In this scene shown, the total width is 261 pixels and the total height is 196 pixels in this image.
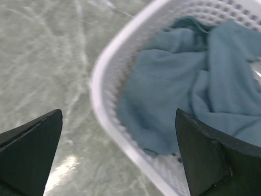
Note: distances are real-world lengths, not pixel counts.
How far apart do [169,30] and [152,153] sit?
0.517 feet

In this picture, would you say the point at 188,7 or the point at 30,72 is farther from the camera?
the point at 30,72

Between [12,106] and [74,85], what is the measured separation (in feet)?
0.329

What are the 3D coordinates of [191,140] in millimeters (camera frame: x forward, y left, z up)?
(114, -35, -24)

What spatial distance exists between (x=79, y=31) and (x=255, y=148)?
0.302 metres

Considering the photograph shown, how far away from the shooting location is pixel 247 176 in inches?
2.48

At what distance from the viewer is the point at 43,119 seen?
0.120m

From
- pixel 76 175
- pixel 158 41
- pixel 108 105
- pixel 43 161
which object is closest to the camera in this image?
pixel 43 161

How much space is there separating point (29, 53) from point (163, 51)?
216mm

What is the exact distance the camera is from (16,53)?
31.0cm

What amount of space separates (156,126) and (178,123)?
0.323ft

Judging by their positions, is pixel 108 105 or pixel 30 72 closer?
pixel 108 105

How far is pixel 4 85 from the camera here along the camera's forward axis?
0.300 meters

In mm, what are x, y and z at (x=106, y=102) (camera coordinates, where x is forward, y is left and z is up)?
(225, 27, -6)

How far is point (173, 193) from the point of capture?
19.0 centimetres

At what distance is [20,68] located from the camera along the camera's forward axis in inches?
12.02

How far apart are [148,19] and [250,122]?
0.569 feet

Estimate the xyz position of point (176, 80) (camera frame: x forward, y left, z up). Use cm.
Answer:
(24.4, -5.7, 2.2)

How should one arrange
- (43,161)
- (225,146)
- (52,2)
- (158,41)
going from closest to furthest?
(225,146)
(43,161)
(158,41)
(52,2)

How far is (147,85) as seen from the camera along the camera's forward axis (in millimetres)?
242

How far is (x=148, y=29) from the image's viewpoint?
0.240 metres

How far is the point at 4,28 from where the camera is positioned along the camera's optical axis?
0.319 meters

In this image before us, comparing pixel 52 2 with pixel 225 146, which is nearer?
pixel 225 146
